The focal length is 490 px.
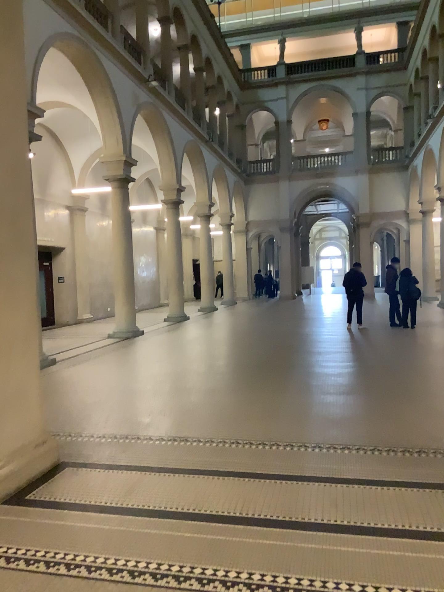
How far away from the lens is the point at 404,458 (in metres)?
3.95

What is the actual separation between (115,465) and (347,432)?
82.1 inches

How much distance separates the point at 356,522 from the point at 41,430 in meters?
2.64

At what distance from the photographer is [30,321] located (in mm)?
3986

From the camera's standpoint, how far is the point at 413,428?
4504mm

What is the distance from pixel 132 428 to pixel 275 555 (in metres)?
2.44

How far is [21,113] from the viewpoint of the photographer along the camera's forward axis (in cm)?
402

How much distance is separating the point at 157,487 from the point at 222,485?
474 millimetres

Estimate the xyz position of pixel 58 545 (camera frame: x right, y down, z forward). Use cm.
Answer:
(-94, 148, 284)

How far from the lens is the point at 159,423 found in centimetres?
490

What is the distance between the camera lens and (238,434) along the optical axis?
180 inches

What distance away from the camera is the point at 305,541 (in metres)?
2.79

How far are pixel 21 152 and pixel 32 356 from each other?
166 cm

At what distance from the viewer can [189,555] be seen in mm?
2707

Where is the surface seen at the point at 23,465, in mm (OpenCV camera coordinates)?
(-1507, 1335, 3734)

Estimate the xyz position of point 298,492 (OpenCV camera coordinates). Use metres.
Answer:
(0.54, 1.42, 3.43)

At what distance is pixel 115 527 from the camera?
9.92 ft
